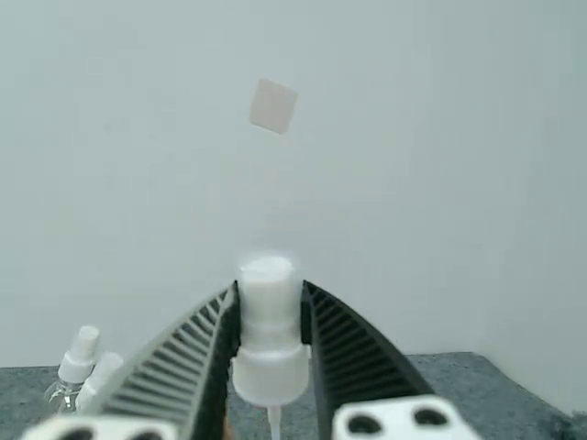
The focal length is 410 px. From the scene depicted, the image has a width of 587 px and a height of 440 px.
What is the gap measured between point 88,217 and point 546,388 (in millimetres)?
781

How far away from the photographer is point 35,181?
47.2 cm

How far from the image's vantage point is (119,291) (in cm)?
54.4

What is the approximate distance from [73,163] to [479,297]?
69.0 cm

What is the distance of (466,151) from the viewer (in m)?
0.65

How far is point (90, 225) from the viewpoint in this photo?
50.5cm

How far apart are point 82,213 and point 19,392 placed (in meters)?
0.22

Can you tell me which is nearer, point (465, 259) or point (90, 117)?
point (90, 117)

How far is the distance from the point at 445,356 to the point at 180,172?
0.59 m

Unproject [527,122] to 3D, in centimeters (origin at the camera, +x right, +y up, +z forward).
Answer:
(37.5, 16.5, 66.7)

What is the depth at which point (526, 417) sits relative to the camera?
2.152ft

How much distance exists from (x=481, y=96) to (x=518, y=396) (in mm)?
503

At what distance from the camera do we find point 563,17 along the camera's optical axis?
61.9 cm

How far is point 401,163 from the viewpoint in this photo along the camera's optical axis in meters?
0.62

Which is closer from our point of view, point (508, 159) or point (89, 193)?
point (89, 193)

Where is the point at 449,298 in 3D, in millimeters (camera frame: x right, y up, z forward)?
(278, -130, 742)

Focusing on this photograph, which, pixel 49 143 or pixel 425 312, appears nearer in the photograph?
pixel 49 143

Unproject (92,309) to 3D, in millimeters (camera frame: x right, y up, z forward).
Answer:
(-261, -109, 540)

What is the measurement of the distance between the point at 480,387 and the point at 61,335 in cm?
65.4

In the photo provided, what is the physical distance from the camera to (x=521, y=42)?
24.09 inches

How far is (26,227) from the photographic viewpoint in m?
0.48
